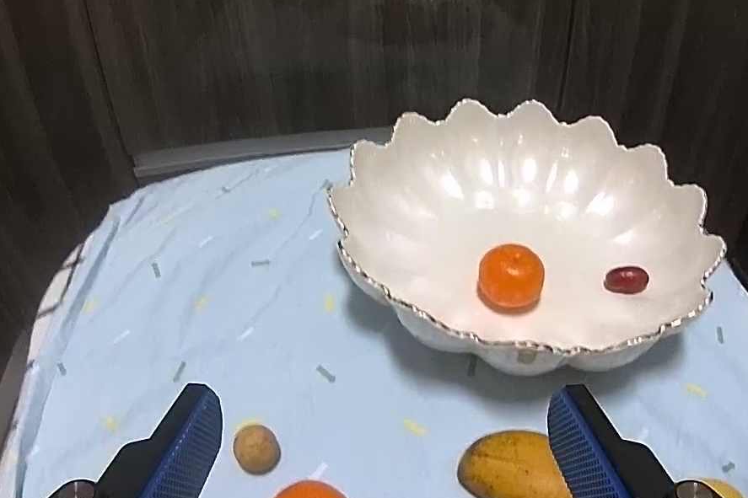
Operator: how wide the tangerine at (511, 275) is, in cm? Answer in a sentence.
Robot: From the image, the width of the tangerine at (511, 275) is estimated at 4.5 cm.
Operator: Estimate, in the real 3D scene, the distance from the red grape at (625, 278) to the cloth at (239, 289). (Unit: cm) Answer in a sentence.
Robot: As the crow flies, the red grape at (625, 278) to the cloth at (239, 289) is 28.7 cm.
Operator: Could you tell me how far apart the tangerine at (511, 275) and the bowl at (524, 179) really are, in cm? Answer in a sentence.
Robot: Taking depth into account, the tangerine at (511, 275) and the bowl at (524, 179) are 14.7 cm apart.
